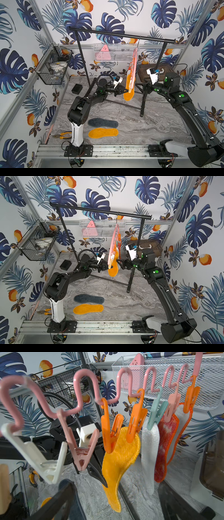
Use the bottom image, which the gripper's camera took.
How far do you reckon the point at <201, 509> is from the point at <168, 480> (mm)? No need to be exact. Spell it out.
One hundred thirty-one millimetres.
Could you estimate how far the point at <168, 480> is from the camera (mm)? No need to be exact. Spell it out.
Four hundred twenty-six millimetres.
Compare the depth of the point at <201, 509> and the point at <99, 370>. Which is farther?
The point at <99, 370>.
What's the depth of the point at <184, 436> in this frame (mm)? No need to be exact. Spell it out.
Four hundred ninety-four millimetres.
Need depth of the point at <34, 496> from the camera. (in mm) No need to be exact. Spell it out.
Five hundred twenty-one millimetres.
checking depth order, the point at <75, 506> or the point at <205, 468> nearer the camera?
The point at <205, 468>.
